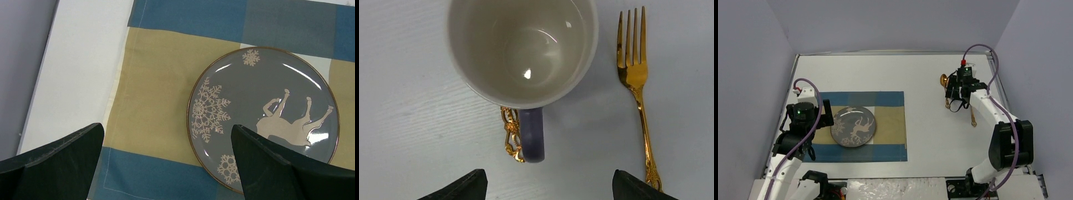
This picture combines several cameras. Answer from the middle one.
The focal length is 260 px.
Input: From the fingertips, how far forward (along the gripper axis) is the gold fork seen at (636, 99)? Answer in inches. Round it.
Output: 4 in more.
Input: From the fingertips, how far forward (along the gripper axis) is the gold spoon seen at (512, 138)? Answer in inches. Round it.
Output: 3 in more.
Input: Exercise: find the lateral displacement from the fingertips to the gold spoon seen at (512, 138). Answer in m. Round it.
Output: For the gold spoon seen at (512, 138): 0.03 m to the left.
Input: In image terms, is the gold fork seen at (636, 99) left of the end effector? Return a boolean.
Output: False
